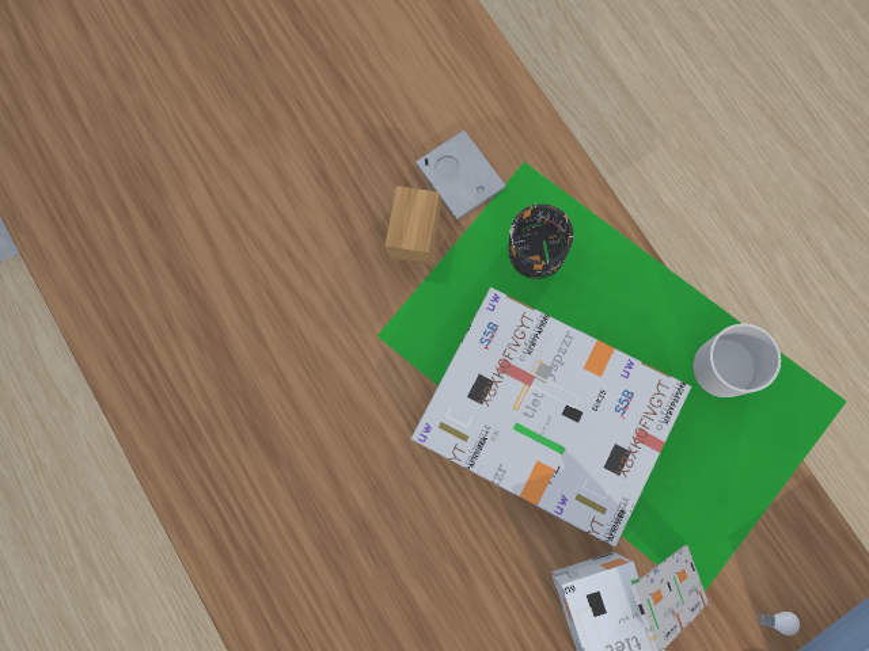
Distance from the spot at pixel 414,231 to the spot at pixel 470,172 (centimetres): 11
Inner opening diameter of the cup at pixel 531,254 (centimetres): 6
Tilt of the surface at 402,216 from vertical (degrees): 90
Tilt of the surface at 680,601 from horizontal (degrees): 57
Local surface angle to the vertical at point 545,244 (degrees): 90
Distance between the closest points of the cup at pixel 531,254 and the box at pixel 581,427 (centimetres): 4
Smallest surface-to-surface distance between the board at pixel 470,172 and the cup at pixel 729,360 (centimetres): 28
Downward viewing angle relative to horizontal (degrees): 79
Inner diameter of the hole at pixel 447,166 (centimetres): 3
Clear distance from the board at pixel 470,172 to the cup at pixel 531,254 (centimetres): 5
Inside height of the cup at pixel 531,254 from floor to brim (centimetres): 6
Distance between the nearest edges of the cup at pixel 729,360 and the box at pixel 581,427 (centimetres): 2
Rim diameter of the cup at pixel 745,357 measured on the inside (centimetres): 6
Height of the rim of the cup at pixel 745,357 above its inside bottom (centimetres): 7
